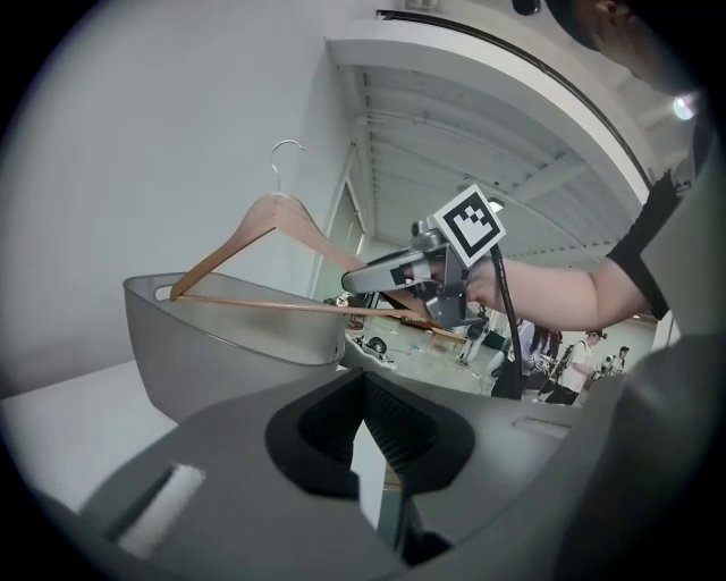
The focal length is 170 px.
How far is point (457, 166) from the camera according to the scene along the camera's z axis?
1.707 m

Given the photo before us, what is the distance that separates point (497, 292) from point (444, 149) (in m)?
2.217

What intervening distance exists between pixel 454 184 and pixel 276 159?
7.843ft

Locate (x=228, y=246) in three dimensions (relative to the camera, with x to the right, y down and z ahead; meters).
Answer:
(-0.181, -0.056, 0.194)

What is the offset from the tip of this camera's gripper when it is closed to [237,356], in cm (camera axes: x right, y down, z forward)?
(-13.4, 1.7, 3.4)

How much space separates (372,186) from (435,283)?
329.7 cm

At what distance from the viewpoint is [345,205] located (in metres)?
2.873

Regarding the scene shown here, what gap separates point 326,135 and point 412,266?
1527mm

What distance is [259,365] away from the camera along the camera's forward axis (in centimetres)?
15.0

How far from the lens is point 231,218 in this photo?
1.986ft

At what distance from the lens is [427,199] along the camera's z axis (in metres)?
2.755

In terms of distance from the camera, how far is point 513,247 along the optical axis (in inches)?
119.67

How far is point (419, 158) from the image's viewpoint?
183.4cm

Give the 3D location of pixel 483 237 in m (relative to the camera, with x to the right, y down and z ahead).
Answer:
(0.124, -0.052, 0.150)

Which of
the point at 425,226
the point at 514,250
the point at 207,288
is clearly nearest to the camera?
the point at 425,226

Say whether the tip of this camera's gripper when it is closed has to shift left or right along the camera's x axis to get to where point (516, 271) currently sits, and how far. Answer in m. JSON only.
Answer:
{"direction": "right", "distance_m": 0.191}

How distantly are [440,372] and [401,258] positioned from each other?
3.458 meters

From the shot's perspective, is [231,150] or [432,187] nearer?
[231,150]

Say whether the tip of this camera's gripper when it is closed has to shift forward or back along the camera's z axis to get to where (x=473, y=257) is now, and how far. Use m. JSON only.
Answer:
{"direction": "forward", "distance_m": 0.044}

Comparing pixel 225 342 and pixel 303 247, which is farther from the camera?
pixel 303 247

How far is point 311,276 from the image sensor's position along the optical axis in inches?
70.15

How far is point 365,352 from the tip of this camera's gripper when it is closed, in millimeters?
2256

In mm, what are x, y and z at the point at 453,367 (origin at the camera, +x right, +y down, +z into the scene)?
(1932, 1685, 3203)

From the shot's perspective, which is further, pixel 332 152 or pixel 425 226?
pixel 332 152

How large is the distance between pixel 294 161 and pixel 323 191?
589mm

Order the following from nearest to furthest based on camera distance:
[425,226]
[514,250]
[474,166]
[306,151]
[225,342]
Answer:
1. [225,342]
2. [425,226]
3. [306,151]
4. [474,166]
5. [514,250]

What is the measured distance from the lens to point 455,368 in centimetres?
316.0
